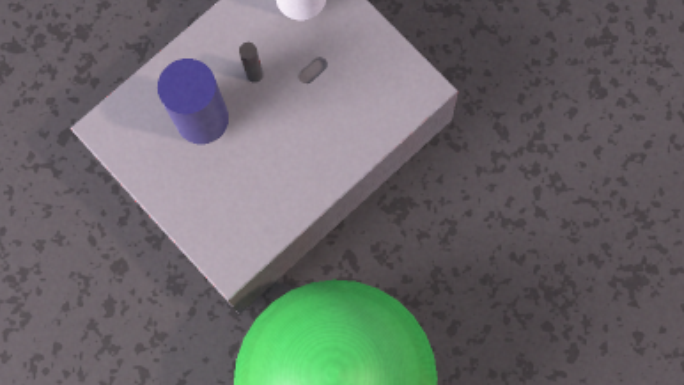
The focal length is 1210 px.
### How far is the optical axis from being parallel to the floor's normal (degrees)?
13 deg.

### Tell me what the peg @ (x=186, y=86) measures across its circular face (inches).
0.7 in.

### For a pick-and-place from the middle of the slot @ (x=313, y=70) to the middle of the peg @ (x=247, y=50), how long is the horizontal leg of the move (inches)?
0.8 in.

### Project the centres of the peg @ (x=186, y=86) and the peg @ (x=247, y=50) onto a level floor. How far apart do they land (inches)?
0.9 in.

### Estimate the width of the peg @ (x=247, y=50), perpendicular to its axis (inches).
0.2 in.

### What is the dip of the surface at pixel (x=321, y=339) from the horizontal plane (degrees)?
21 deg.

